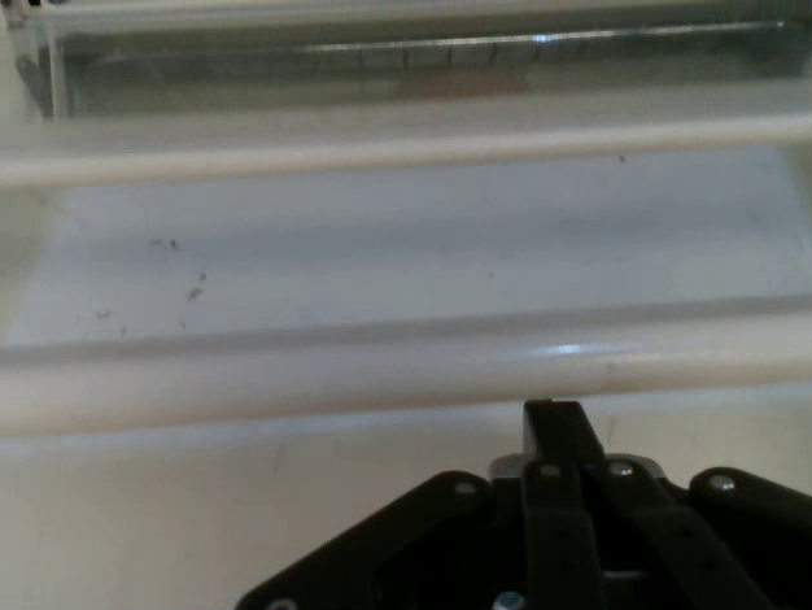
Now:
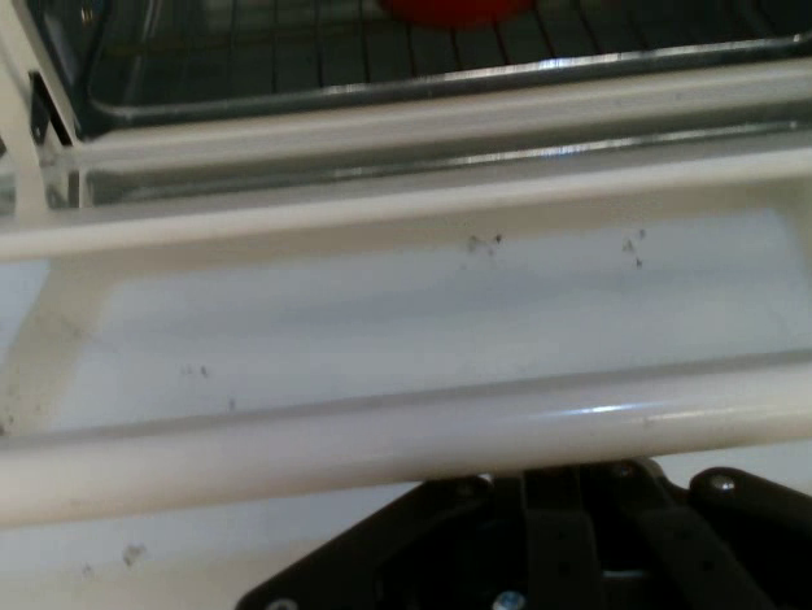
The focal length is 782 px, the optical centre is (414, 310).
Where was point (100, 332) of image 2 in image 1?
[67, 200]
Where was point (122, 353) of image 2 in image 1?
[89, 222]
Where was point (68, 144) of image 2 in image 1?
[36, 5]
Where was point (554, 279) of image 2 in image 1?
[535, 169]
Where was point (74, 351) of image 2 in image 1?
[39, 217]
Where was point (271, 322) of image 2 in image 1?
[244, 198]
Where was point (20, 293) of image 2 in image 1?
out of view
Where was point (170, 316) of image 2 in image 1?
[140, 187]
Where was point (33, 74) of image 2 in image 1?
out of view
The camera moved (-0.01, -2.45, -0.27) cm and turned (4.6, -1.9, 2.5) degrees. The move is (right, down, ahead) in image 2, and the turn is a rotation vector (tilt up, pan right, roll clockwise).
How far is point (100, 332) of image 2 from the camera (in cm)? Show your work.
Same point in image 1: (67, 200)
Lens distortion: small
Without the rotation = (67, 200) rotated by (-4.6, 1.9, -2.5) degrees = (97, 279)
Disparity in y = 279 - 332 = -53 px
Pixels from centre = 279 - 310 = -31 px
Depth = (focal length · move down - pixels from centre · move ahead) / disparity = (782 · (-2.45) - (-31) · (-0.27)) / (-53) = (-1915.9 - 8.37) / (-53) = -1924.27 / (-53) = 36.3 cm
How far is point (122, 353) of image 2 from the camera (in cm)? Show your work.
Same point in image 1: (89, 222)
Lens distortion: small
Without the rotation = (89, 222) rotated by (-4.6, 1.9, -2.5) degrees = (118, 299)
Disparity in y = 299 - 353 = -54 px
Pixels from centre = 299 - 310 = -11 px
Depth = (focal length · move down - pixels from centre · move ahead) / disparity = (782 · (-2.45) - (-11) · (-0.27)) / (-54) = (-1915.9 - 2.97) / (-54) = -1918.87 / (-54) = 35.5 cm
